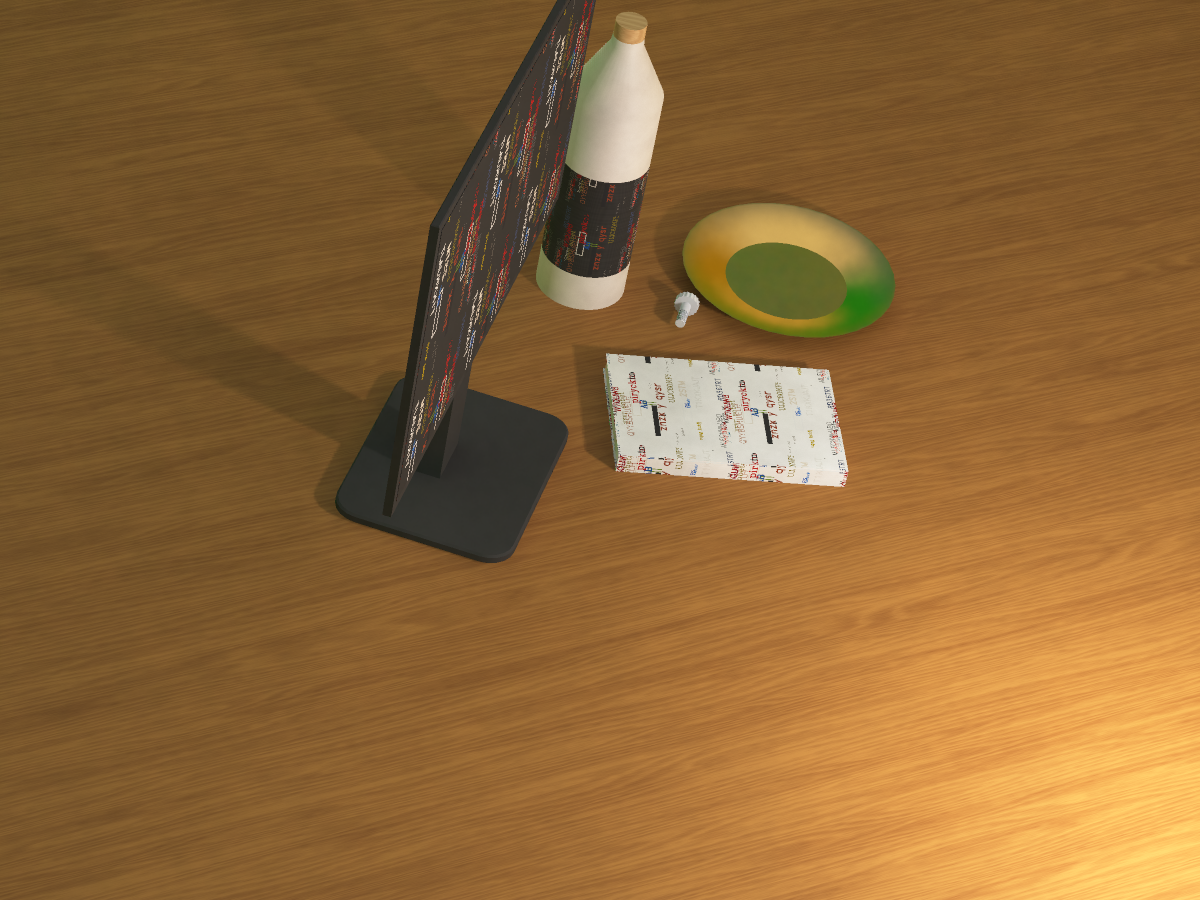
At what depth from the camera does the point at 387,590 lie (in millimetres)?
3522

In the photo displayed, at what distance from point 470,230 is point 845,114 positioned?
967 mm

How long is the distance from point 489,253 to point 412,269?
0.432m

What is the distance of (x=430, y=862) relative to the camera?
3278 millimetres

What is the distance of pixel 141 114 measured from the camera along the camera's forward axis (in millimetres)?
4001

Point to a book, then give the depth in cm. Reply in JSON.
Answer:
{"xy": [724, 420], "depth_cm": 374.8}

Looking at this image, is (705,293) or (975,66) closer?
(705,293)

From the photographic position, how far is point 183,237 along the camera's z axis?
12.663ft

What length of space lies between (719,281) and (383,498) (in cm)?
50.2

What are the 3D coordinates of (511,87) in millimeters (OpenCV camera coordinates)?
(-74, -304, 3339)

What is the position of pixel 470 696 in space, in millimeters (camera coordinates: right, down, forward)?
(-112, 213, 3436)

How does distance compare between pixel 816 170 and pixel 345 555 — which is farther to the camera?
pixel 816 170

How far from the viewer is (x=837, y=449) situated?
3.742 meters

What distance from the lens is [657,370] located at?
378.9 cm

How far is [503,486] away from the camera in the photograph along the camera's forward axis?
363.9 cm

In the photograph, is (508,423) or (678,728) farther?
(508,423)

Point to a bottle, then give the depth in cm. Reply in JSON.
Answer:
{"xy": [603, 173], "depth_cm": 376.8}

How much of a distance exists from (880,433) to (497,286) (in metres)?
0.455

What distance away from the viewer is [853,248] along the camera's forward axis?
3.998 m
